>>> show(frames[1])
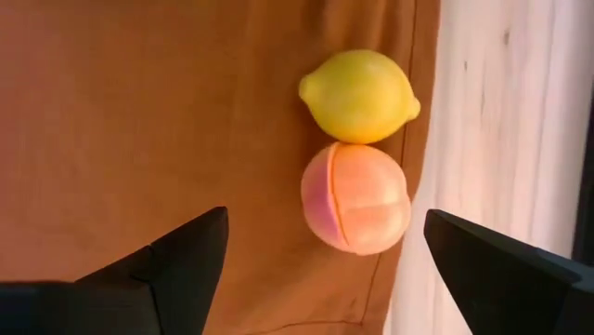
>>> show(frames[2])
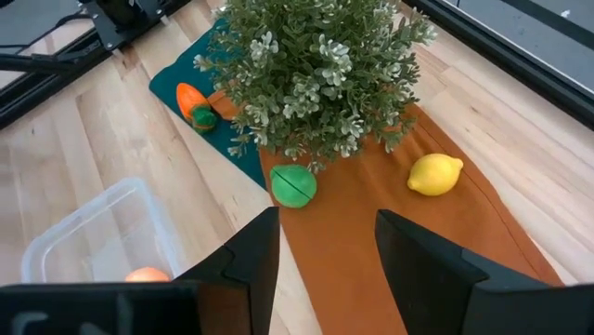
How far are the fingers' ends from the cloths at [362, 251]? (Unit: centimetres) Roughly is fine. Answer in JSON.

{"estimate_cm": 23}

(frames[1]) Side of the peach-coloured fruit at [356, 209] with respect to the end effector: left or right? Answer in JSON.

{"estimate": "right"}

